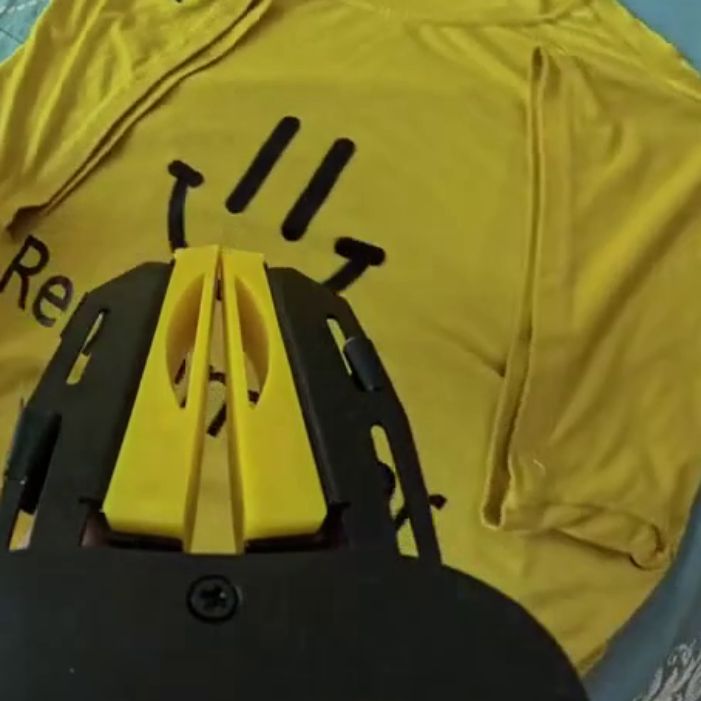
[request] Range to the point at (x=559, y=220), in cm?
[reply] It's about 29.0 centimeters away.
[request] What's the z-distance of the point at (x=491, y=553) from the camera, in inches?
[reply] Roughly 10.8 inches.
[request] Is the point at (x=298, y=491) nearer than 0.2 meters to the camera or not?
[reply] Yep
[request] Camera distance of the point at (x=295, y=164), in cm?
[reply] 29.1 centimeters.
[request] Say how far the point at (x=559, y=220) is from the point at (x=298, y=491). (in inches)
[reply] roughly 11.5 inches
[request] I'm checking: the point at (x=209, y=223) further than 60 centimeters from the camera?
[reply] Nope
